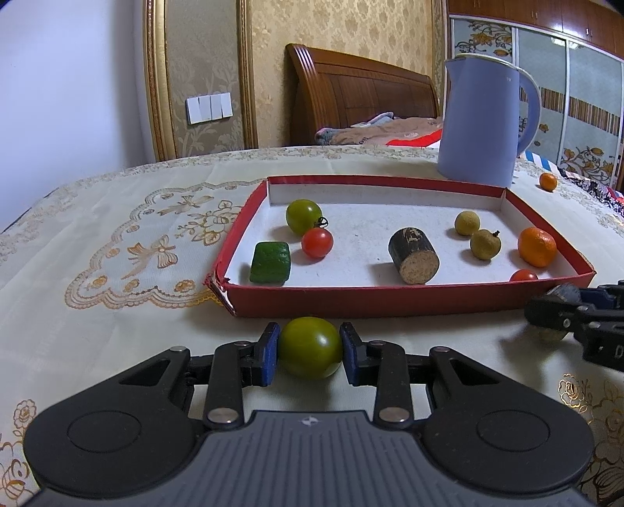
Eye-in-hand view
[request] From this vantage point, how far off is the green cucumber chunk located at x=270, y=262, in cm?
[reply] 21.0 centimeters
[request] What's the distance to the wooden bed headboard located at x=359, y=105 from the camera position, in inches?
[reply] 54.1 inches
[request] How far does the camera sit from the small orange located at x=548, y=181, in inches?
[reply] 17.5 inches
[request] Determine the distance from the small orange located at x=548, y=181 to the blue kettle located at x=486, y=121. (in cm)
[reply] 23.5 centimeters
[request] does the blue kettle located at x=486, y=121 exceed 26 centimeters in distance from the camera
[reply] yep
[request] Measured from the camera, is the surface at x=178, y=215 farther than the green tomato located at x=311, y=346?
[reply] yep
